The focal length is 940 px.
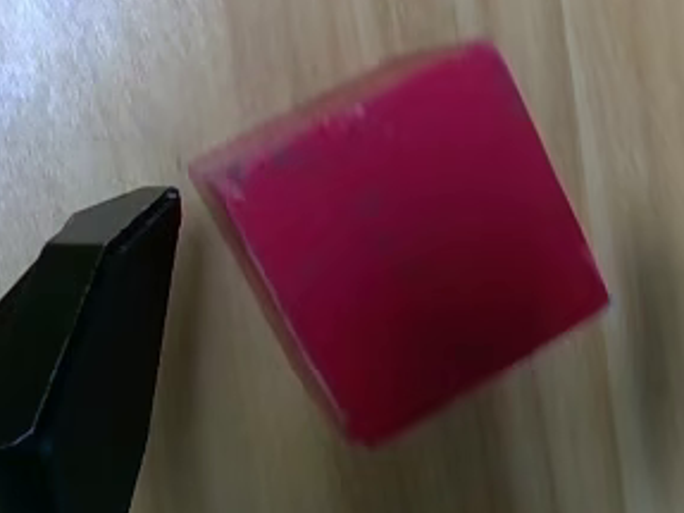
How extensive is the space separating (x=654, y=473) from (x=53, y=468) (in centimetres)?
12.5

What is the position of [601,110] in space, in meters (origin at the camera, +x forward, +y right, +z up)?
(0.165, 0.046, 0.026)

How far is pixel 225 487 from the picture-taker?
0.512ft

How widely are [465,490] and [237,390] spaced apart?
45 mm

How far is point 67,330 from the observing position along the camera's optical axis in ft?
0.300

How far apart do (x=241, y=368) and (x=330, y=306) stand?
41 mm

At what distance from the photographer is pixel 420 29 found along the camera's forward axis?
0.515 ft

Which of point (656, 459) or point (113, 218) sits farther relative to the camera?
point (656, 459)

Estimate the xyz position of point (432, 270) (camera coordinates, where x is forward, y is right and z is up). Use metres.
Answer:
(0.121, 0.012, -0.002)

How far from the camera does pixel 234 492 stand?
15.7 centimetres

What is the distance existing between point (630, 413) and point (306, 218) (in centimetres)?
8.7

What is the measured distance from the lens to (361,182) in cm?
11.8

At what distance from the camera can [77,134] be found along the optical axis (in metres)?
0.147

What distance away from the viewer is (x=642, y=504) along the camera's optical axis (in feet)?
0.574

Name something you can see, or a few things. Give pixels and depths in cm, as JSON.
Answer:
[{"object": "red block", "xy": [396, 235], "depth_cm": 11.9}]

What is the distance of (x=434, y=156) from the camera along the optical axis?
119 millimetres

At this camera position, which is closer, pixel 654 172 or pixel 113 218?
pixel 113 218
